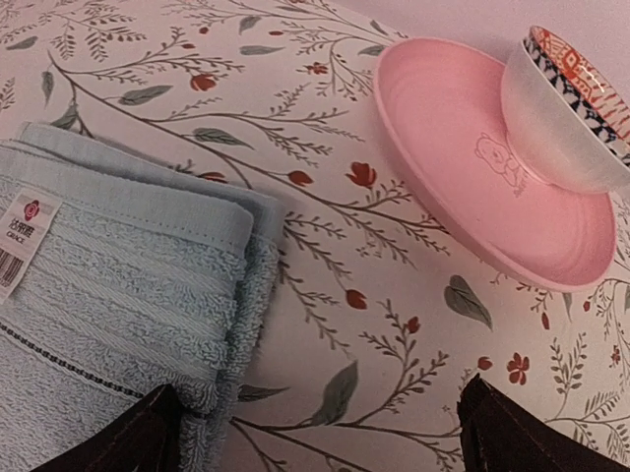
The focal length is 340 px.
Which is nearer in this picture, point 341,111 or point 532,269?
point 532,269

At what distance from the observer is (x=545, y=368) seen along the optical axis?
13.9 centimetres

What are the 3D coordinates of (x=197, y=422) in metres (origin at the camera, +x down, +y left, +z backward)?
(0.064, 0.040, -0.096)

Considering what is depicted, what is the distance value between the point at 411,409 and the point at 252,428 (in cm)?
6.2

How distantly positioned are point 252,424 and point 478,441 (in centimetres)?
7.6

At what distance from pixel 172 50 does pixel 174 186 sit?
0.11 m

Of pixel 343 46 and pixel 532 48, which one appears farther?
pixel 343 46

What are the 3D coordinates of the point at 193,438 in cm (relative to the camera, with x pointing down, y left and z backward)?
(6.9, 4.2, -9.3)

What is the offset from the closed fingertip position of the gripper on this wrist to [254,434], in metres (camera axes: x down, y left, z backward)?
(0.018, 0.023, -0.009)

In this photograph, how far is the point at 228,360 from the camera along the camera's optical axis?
4.36 inches

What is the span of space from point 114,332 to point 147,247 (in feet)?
0.12

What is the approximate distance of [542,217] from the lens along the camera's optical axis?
7.16 inches

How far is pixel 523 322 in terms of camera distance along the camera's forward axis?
5.87 inches

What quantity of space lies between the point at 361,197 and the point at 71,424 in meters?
0.16

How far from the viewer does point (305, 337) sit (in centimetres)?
12.3

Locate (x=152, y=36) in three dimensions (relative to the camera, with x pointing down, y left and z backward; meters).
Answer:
(-0.136, 0.114, -0.185)

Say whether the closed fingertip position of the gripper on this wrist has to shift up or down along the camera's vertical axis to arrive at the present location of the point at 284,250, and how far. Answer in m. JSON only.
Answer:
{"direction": "up", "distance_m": 0.046}

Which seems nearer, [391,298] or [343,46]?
[391,298]

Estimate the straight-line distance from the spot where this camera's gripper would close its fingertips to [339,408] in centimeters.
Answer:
2.4

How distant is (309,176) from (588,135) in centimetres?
14.9

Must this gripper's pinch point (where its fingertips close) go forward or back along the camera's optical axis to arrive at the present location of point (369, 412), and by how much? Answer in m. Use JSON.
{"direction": "forward", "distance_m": 0.021}

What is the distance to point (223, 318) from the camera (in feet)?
0.38

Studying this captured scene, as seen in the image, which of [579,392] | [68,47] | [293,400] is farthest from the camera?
[68,47]

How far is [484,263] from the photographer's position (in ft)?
0.52

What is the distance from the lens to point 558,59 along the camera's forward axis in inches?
7.21

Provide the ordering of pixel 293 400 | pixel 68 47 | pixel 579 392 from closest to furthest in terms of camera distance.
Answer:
pixel 293 400
pixel 579 392
pixel 68 47

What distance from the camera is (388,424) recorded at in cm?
11.4
